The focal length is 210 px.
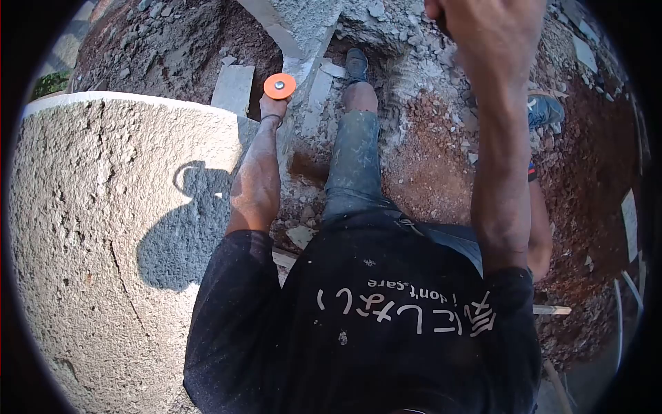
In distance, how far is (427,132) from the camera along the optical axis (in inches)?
21.72

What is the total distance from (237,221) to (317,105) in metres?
0.984

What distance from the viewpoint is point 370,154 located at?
49.2 centimetres

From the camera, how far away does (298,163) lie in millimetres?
1108

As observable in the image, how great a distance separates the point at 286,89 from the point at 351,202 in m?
0.313

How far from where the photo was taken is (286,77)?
427 mm

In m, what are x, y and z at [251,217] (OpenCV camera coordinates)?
(-0.104, 0.006, 0.252)

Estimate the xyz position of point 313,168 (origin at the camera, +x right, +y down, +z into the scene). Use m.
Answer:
(-0.112, -0.238, 1.111)

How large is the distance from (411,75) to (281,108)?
429 mm

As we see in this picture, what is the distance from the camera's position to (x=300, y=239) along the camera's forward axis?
604mm

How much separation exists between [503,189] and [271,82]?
1.655 feet

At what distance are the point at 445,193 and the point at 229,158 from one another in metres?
0.568

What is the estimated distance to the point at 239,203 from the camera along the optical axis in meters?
0.277

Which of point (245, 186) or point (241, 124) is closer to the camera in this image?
point (245, 186)

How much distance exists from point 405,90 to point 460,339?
0.662m

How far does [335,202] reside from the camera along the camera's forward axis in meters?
0.485

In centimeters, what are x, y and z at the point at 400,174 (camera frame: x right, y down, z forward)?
(19.3, -11.1, 58.9)

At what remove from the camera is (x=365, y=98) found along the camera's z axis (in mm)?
491

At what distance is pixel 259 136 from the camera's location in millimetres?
393
